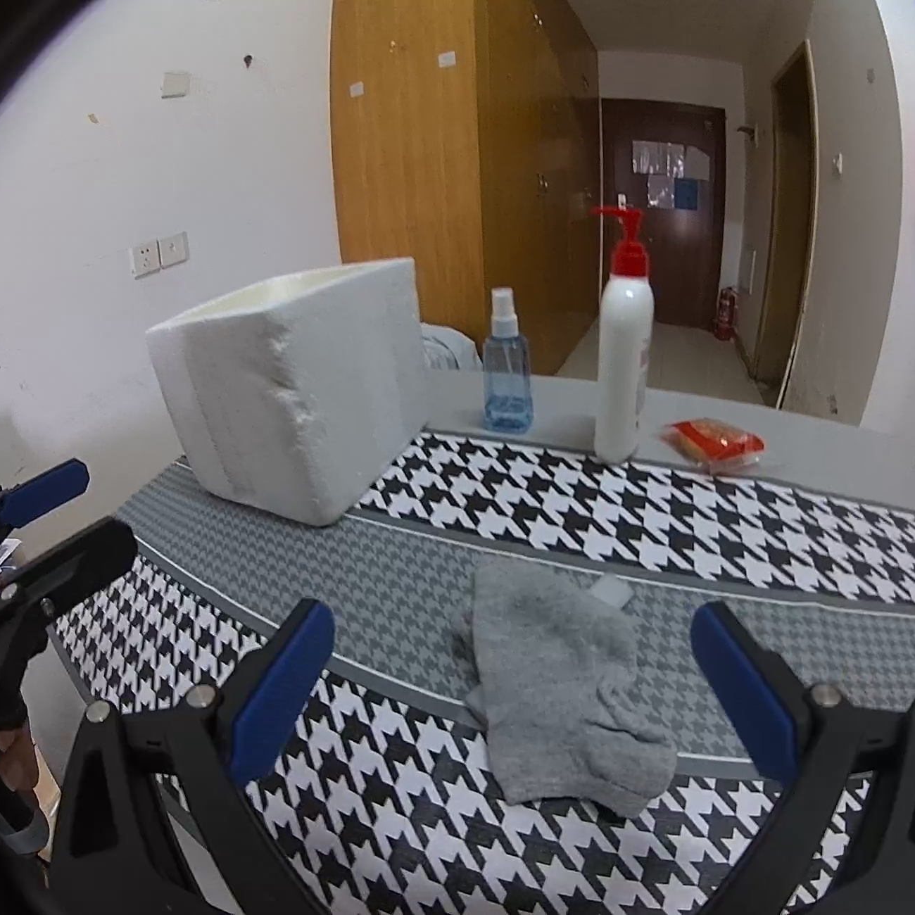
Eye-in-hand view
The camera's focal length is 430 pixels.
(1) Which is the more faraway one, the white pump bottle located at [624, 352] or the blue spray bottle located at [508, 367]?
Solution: the blue spray bottle
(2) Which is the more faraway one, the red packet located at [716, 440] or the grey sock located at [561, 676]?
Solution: the red packet
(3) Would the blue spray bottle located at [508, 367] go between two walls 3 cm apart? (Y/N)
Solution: N
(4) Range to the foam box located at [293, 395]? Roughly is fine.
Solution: 23 cm
